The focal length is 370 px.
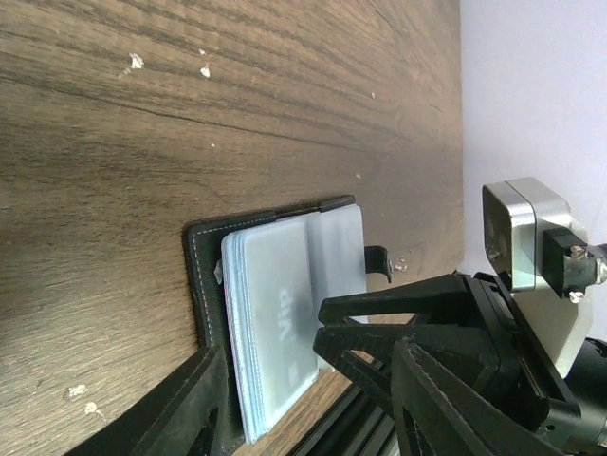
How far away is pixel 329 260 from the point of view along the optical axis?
0.738 feet

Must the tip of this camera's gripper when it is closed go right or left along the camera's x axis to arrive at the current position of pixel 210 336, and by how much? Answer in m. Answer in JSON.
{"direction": "left", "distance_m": 0.041}

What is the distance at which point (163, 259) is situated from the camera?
5.50 inches

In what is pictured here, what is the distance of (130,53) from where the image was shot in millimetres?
127

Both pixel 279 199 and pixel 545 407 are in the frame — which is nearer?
pixel 545 407

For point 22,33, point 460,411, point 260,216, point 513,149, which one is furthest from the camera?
point 513,149

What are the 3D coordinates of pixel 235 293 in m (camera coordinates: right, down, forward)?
(-0.030, 0.026, 0.158)

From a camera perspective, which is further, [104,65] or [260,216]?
[260,216]

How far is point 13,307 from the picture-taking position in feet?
0.325

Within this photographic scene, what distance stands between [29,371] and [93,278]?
0.030 metres

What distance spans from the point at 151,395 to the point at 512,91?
0.785 metres

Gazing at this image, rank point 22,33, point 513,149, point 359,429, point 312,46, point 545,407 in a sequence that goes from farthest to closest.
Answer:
point 513,149, point 359,429, point 312,46, point 545,407, point 22,33

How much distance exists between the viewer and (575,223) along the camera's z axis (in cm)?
14.7

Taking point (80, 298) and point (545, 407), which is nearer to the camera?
point (80, 298)

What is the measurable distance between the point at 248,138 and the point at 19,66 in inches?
3.70

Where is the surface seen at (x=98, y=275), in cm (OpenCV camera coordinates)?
(-6.7, 1.4, 11.8)

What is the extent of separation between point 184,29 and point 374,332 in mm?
155

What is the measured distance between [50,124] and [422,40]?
1.478 feet

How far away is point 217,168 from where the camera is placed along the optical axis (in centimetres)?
16.3

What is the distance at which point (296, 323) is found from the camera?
19.6cm

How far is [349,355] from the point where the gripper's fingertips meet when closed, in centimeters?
9.9

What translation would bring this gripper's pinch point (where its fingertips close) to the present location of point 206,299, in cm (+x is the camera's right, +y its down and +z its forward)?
(-4.2, -0.7, 5.6)

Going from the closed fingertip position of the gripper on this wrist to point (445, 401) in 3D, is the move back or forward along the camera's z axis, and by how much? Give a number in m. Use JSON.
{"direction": "back", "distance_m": 0.033}

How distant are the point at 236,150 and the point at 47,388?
11.5 centimetres

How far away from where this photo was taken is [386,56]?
34.2 centimetres

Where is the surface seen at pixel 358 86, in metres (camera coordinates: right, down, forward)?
(0.040, -0.113, 0.290)

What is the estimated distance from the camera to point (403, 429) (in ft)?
0.274
